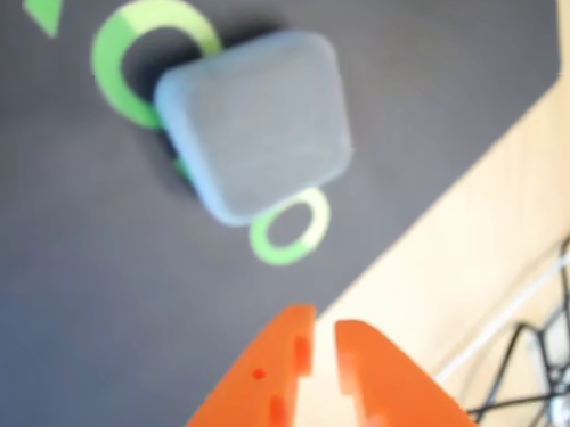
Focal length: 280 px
1. Could you figure out which of the usb at [258, 123] and the spot at [141, 305] is farther away? Answer in a sentence.
Comparing the spot at [141, 305] and the usb at [258, 123], the more distant object is the spot at [141, 305].
2. From where this photo was taken, how far away is the spot at [76, 378]? Report lengths in centimeters. Answer in a sentence.
The camera sees the spot at [76, 378] at a depth of 15.2 cm.
3. Depth order question: does the spot at [127, 194] come after the spot at [478, 333] going away from the camera? Reply YES or NO.
NO
